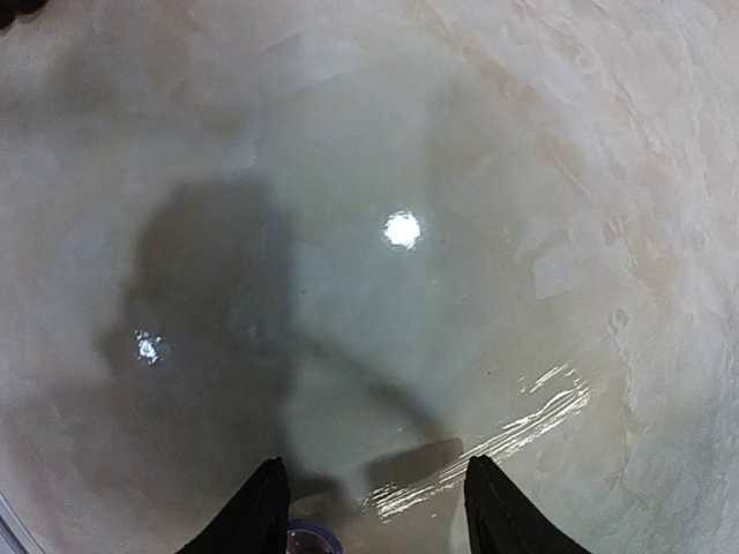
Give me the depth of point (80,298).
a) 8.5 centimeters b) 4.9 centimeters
a
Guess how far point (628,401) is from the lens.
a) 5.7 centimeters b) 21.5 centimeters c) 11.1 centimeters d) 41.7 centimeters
c
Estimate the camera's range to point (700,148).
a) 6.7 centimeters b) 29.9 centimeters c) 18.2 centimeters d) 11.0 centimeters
d
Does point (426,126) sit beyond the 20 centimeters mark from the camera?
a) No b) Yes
a
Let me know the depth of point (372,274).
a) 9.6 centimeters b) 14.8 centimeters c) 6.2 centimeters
a
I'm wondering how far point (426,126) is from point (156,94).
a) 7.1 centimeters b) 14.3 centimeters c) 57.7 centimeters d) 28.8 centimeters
a
